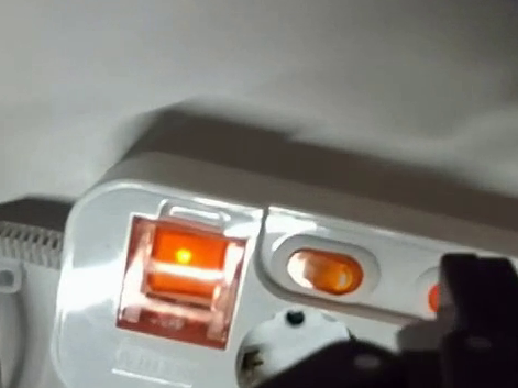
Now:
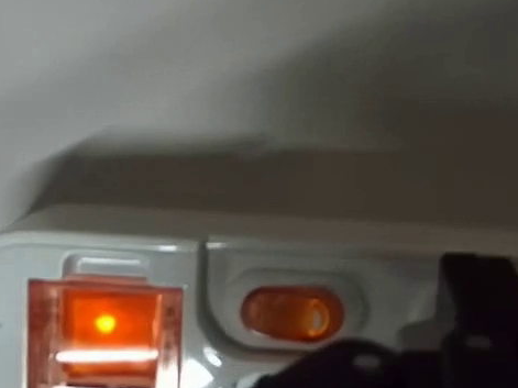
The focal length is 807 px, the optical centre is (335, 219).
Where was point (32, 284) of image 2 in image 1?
[135, 219]
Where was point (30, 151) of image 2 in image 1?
[135, 103]
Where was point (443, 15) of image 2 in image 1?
[479, 52]
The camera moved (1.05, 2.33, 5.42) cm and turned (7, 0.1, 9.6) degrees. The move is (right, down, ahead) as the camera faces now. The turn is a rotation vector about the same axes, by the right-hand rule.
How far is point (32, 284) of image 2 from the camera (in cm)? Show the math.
Match in image 1: (135, 219)
Lens distortion: small
Corrected for the turn = (135, 219) rotated by (-7, -0.1, -9.6) degrees = (143, 352)
Disparity in x = 143 - 32 = 111 px
Pixels from centre = 143 - 335 = -192 px
Depth = (focal length · move right - pixels from centre · move ahead) / disparity = (807 · 1.05 - (-192) · 5.42) / 111 = (847.35 - (-1040.64)) / 111 = 1887.99 / 111 = 17.0 cm
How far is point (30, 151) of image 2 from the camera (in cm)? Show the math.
Match in image 1: (135, 103)
Lens distortion: small
Corrected for the turn = (135, 103) rotated by (-7, -0.1, -9.6) degrees = (127, 237)
Disparity in x = 127 - 30 = 97 px
Pixels from centre = 127 - 335 = -208 px
Depth = (focal length · move right - pixels from centre · move ahead) / disparity = (807 · 1.05 - (-208) · 5.42) / 97 = (847.35 - (-1127.36)) / 97 = 1974.71 / 97 = 20.4 cm
